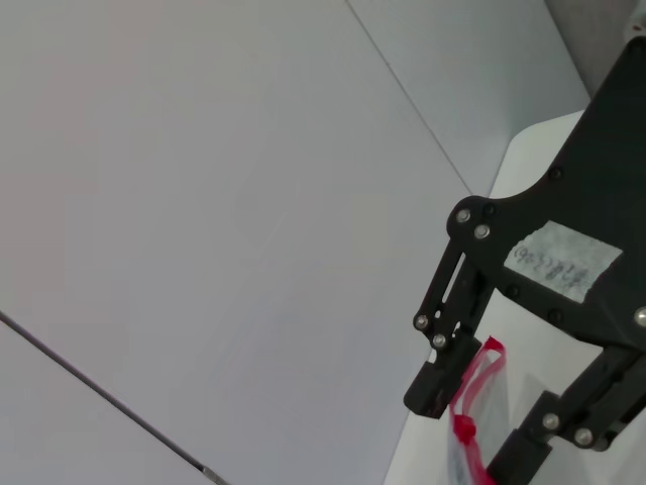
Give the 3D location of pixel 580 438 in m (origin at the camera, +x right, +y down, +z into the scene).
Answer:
(0.068, 0.049, 0.159)

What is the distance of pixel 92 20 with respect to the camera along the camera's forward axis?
0.373 m

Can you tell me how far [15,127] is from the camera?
13.05 inches

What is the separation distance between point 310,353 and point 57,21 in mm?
277

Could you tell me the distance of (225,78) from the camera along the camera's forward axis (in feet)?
1.455

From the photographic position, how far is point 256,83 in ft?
1.530

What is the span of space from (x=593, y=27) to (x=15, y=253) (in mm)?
901

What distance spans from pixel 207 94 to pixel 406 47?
0.275m

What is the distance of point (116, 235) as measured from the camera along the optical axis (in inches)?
14.32

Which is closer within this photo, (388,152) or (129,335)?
(129,335)

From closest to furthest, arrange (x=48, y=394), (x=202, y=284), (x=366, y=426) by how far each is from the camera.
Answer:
(x=48, y=394) → (x=202, y=284) → (x=366, y=426)

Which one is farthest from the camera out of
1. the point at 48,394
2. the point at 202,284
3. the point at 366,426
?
the point at 366,426

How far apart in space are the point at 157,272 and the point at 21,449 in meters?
0.121

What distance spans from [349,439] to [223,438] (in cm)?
12.4

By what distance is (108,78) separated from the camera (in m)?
0.376

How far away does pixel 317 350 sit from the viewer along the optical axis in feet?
1.546

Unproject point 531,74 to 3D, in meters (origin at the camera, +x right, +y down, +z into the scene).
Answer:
(0.295, -0.235, 0.852)

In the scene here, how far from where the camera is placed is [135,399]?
357 mm

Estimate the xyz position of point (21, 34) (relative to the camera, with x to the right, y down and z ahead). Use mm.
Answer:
(-162, -116, 341)

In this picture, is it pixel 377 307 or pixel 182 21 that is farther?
pixel 377 307

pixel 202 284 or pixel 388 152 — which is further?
pixel 388 152

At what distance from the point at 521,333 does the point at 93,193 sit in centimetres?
36.7

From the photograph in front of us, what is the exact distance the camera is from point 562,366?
1.584ft
